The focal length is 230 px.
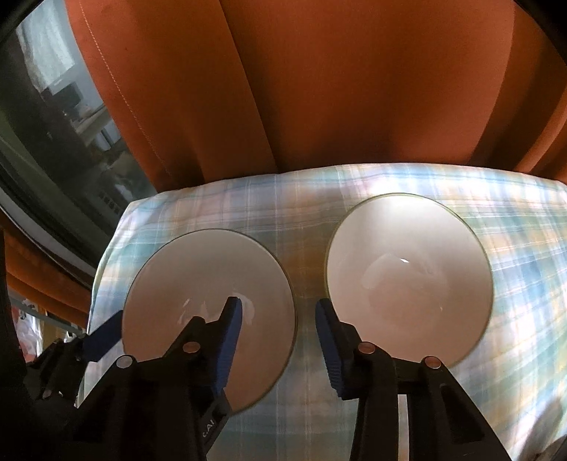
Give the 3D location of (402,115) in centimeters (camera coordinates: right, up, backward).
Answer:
(14.0, 13.7, -21.8)

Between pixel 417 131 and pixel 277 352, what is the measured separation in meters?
0.287

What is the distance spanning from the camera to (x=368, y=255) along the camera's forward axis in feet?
0.527

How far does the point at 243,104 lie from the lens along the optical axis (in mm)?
196

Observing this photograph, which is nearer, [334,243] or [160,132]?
[334,243]

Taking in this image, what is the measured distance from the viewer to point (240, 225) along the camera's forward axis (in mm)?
242

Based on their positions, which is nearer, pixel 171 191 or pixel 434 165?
pixel 434 165

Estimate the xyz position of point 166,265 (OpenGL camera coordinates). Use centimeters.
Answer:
(-8.8, -2.6, -15.5)

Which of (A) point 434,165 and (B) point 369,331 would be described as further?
(A) point 434,165

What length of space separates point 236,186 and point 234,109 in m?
0.097

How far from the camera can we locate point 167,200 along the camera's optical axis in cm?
28.3

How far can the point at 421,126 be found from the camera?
226mm

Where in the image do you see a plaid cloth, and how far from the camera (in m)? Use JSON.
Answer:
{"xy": [317, 425], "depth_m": 0.128}

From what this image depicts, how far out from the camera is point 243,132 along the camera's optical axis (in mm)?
227

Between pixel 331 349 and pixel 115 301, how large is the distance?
25.9 cm

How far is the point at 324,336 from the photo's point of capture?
0.305 feet

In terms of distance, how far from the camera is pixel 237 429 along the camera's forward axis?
0.429 feet

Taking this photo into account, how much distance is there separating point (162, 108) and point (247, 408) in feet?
0.915
